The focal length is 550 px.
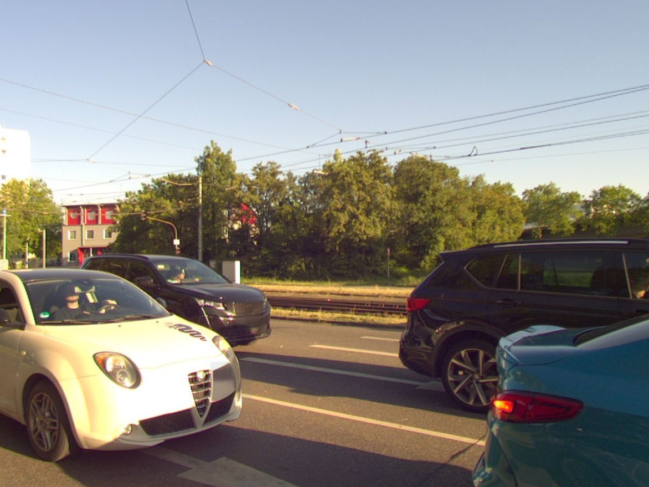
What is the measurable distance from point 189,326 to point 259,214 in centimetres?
5181

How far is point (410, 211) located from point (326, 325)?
34.7 m

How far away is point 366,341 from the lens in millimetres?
10864

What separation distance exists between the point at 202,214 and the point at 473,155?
42958 millimetres

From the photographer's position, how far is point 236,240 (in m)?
59.0

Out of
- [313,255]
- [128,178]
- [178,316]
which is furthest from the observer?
[313,255]

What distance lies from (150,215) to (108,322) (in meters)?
60.0

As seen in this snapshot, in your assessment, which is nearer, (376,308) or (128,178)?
(376,308)

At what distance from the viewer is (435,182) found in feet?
157

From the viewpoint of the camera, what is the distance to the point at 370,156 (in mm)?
48343

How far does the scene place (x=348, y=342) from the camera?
1068cm

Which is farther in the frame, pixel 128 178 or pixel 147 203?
pixel 147 203

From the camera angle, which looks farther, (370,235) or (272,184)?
(272,184)

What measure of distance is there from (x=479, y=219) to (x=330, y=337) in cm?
5401

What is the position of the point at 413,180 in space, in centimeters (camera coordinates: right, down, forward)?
(773, -532, 4974)

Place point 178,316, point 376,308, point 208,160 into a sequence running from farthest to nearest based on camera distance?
1. point 208,160
2. point 376,308
3. point 178,316

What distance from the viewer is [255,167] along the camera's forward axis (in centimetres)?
5699

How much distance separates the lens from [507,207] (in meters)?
62.6

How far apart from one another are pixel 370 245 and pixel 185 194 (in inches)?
1144

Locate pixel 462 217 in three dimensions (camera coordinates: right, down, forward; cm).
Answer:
(1172, -215, 4904)

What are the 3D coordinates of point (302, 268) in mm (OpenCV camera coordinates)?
(-1990, 2202, 49820)

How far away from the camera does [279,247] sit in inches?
2094

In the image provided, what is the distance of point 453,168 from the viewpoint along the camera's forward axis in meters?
50.4
